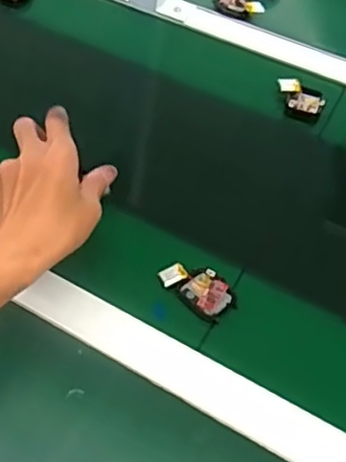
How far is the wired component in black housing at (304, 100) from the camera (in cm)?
67.1
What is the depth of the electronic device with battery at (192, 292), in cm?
51.3
